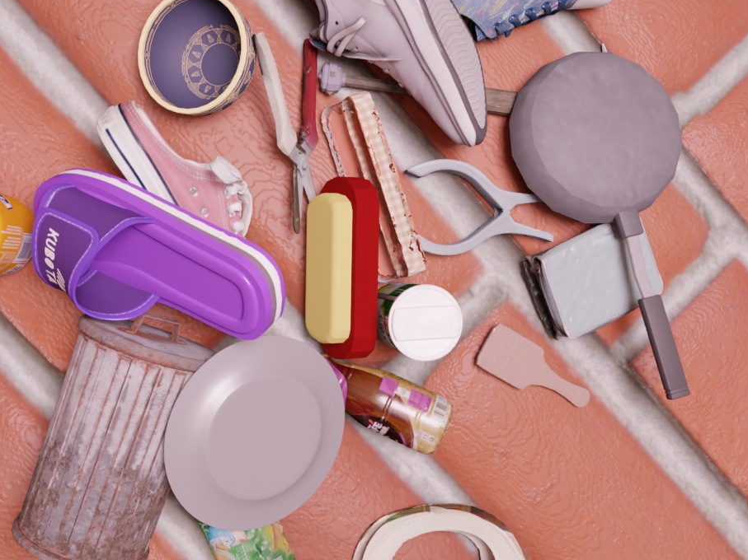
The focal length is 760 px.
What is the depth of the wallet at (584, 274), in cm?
77.9
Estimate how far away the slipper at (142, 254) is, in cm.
62.7
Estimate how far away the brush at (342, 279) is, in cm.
71.7
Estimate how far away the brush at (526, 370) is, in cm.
79.2
